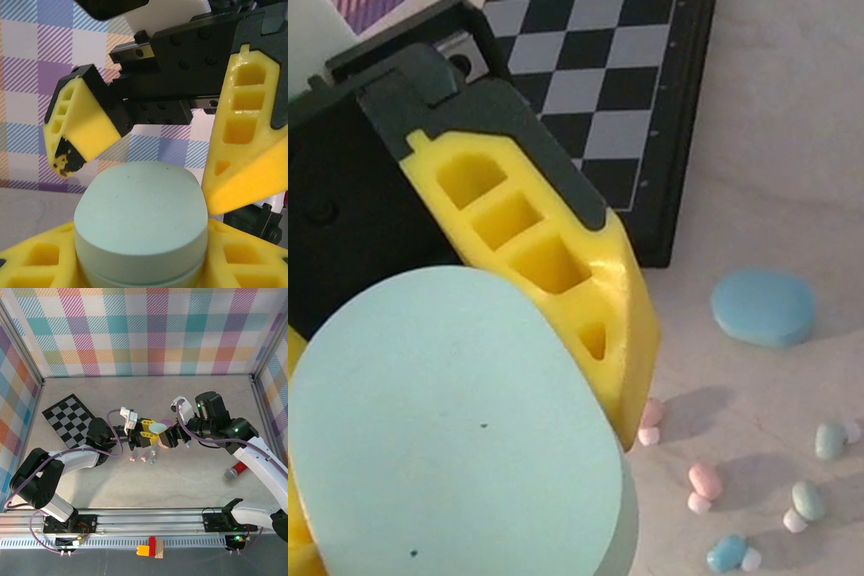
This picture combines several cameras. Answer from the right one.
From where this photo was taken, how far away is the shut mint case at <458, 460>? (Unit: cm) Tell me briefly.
It's roughly 9 cm from the lens.
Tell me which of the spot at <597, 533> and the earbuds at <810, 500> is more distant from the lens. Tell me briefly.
The earbuds at <810, 500> is farther.
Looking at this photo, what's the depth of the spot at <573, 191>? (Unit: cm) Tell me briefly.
That's 12 cm.
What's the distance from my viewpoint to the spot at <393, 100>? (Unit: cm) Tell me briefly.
Close to 14 cm.
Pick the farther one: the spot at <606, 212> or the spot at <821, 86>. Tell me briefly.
The spot at <821, 86> is further.
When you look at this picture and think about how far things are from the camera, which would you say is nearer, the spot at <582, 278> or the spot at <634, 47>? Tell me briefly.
Going with the spot at <582, 278>.
